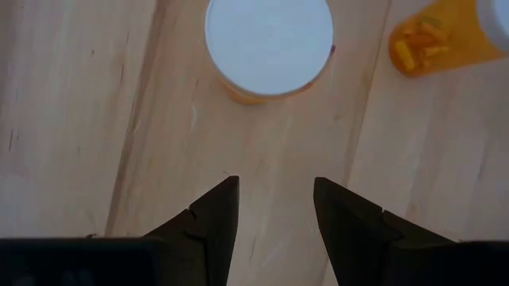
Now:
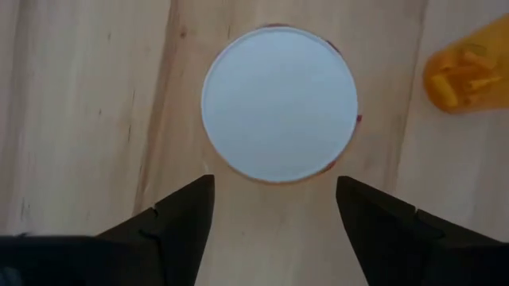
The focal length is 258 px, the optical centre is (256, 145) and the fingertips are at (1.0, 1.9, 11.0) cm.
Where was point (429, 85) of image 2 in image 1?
[393, 50]
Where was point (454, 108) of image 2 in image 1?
[411, 71]
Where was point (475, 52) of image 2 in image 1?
[431, 24]
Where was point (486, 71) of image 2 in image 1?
[439, 42]
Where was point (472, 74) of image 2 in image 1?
[428, 43]
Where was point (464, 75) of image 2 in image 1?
[421, 44]
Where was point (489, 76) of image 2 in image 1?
[441, 46]
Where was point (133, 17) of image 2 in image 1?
out of view
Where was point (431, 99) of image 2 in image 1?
[393, 62]
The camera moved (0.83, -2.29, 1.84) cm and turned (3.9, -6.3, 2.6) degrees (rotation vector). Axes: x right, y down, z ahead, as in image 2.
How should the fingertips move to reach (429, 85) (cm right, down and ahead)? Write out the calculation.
In image 1: (393, 50)
Lens distortion: small
With the camera's turn undone = (393, 50) rotated by (-3.9, 6.3, -2.6) degrees = (423, 57)
Shift in y = 57 − 85 = -28 px
Pixels from centre = 57 − 145 = -88 px
Depth = (focal length × move down − pixels from centre × move ahead) / shift = (258 × (-2.29) − (-88) × 1.84) / (-28) = (-590.82 − (-161.92)) / (-28) = -428.9 / (-28) = 15.3 cm
Right of the camera = (x − centre x) × depth / focal length = (429 − 256) × 15.3 / 258 = 10.3 cm
Down from the camera = (y − centre y) × depth / focal length = (85 − 145) × 15.3 / 258 = -3.6 cm
From the fingertips = (right, down, depth) − fingertips = (10.3, -3.6, 15.3) − (1.0, 1.9, 11.0) = (9.3, -5.5, 4.3) cm
Would closing now pinch that exact spot? no
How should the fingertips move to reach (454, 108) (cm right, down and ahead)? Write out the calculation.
In image 1: (411, 71)
Lens distortion: small
With the camera's turn undone = (411, 71) rotated by (-3.9, 6.3, -2.6) degrees = (446, 77)
Shift in y = 77 − 108 = -31 px
Pixels from centre = 77 − 145 = -68 px
Depth = (focal length × move down − pixels from centre × move ahead) / shift = (258 × (-2.29) − (-68) × 1.84) / (-31) = (-590.82 − (-125.12)) / (-31) = -465.7 / (-31) = 15.0 cm
Right of the camera ≈ 11.7 cm
Down from the camera ≈ -2.2 cm
From the fingertips = (right, down, depth) − fingertips = (11.7, -2.2, 15.0) − (1.0, 1.9, 11.0) = (10.7, -4.1, 4.0) cm
Would closing now pinch that exact spot? no
